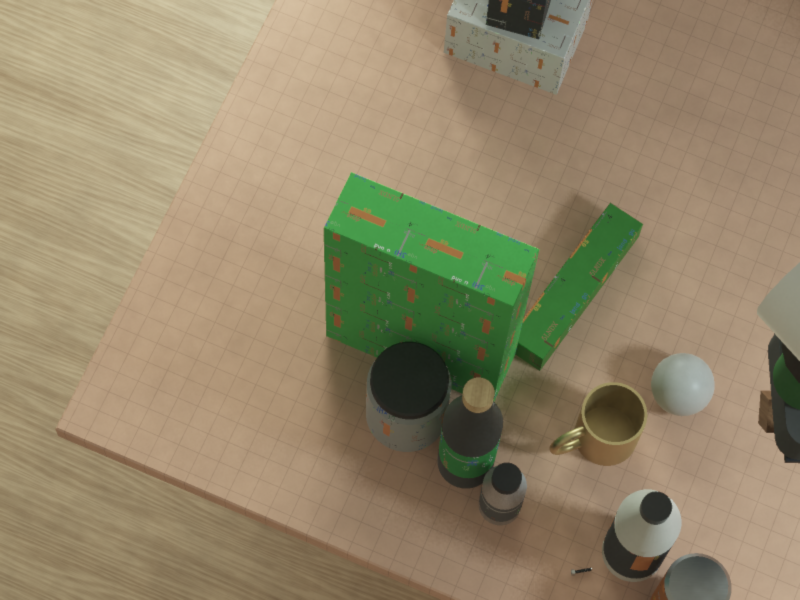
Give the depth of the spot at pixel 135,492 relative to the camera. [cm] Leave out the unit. 287
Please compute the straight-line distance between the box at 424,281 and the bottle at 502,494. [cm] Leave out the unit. 26
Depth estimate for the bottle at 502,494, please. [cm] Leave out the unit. 208
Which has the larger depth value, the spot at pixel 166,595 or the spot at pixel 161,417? spot at pixel 166,595
